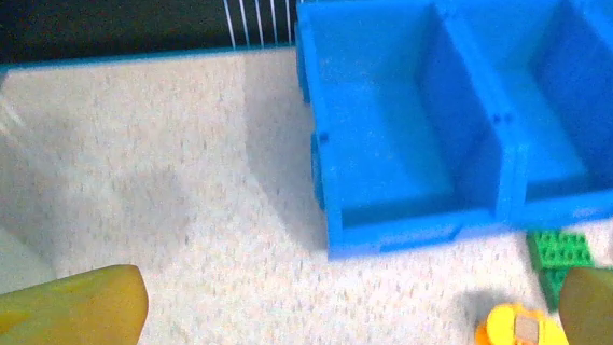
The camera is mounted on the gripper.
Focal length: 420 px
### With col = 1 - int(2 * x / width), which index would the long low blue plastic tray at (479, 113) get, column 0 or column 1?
Column 0.

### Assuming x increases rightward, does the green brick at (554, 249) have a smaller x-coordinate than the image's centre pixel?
No.

